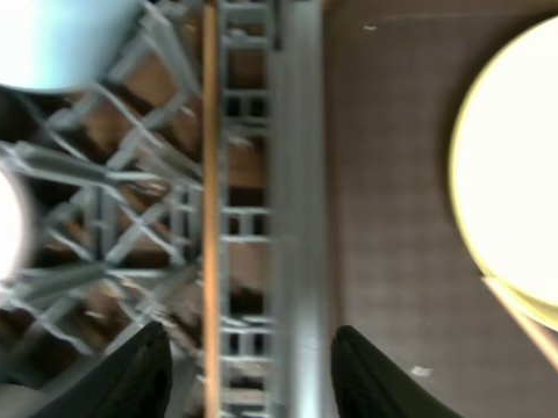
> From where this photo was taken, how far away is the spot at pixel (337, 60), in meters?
0.233
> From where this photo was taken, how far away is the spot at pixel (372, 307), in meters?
0.229
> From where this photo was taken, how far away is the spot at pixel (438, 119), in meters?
0.236
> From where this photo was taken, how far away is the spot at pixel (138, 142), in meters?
0.216
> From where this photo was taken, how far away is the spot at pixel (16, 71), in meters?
0.144
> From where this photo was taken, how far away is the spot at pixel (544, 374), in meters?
0.234
